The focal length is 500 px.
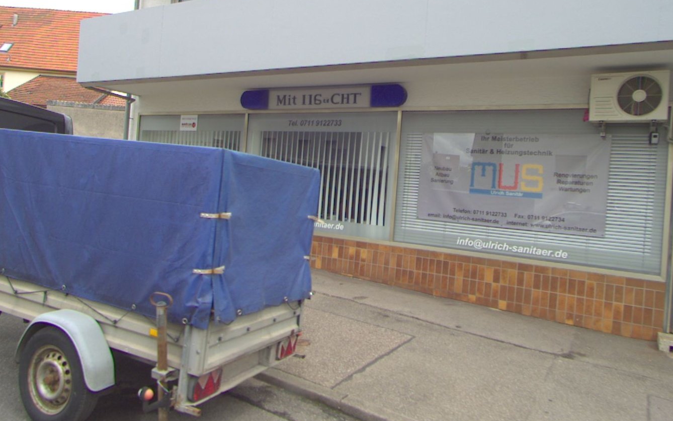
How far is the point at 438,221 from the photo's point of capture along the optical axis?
7.16m

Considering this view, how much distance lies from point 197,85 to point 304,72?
2.76 meters

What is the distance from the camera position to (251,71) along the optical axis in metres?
7.05

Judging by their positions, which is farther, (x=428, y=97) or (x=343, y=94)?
(x=343, y=94)

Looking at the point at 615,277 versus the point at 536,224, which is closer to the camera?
the point at 615,277

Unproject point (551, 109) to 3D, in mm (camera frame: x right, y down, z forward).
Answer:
(2757, -1257, 6355)

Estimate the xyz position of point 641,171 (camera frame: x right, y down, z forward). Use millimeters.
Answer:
(3619, -452, 5917)

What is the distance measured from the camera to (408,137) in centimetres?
741

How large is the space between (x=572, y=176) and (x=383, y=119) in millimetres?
2763

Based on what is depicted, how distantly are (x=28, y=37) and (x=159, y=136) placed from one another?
40432mm

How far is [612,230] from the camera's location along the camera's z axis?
6035 mm

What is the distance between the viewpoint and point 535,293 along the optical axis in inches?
253

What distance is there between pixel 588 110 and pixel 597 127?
23cm

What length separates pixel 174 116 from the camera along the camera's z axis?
989 cm

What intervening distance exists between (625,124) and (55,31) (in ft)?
157

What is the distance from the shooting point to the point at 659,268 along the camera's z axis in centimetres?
580

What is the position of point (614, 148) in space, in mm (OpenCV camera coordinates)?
(3396, -726, 6058)

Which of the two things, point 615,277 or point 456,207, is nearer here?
point 615,277

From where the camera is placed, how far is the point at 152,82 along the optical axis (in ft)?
27.1

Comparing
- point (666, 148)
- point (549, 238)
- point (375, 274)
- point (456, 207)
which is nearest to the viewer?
point (666, 148)

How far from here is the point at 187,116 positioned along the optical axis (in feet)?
31.8

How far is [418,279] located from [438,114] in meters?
2.29

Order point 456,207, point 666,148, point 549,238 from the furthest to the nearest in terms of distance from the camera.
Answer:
1. point 456,207
2. point 549,238
3. point 666,148
